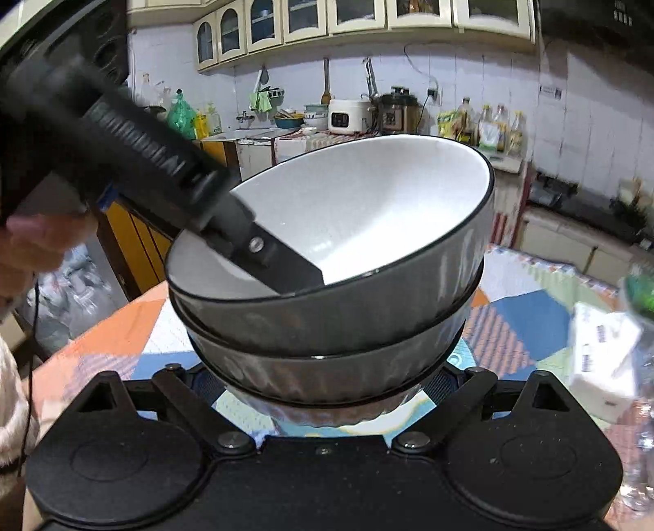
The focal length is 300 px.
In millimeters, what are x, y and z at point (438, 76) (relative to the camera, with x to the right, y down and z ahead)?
(608, -1092, 1252)

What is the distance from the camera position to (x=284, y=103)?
6.274 ft

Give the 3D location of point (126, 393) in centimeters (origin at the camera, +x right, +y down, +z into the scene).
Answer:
(-5.3, 3.0, 6.6)

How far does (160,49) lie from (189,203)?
8.465 feet

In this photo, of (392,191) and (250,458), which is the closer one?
(250,458)

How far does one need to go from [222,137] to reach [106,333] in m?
2.050

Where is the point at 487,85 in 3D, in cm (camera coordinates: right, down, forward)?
(82.3, -99.0, 112.8)

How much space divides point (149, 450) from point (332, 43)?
78.04 inches

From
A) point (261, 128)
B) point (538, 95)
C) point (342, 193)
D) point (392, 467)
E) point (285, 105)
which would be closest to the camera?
point (392, 467)

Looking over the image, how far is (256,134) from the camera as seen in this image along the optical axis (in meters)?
1.815

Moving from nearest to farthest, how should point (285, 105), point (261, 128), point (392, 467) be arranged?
point (392, 467) < point (285, 105) < point (261, 128)

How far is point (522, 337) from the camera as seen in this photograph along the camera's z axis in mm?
321

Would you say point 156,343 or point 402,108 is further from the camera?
point 402,108

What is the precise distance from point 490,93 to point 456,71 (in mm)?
207

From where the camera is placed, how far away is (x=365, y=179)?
0.140 meters

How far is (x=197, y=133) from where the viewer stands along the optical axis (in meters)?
2.135

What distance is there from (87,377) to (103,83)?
0.377 m

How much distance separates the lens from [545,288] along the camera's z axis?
15.52 inches

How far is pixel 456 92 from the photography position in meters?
1.249

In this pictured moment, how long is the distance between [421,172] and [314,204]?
0.177 ft

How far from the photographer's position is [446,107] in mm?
1327

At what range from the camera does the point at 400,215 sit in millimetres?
135

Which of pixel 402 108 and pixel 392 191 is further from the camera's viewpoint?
pixel 402 108
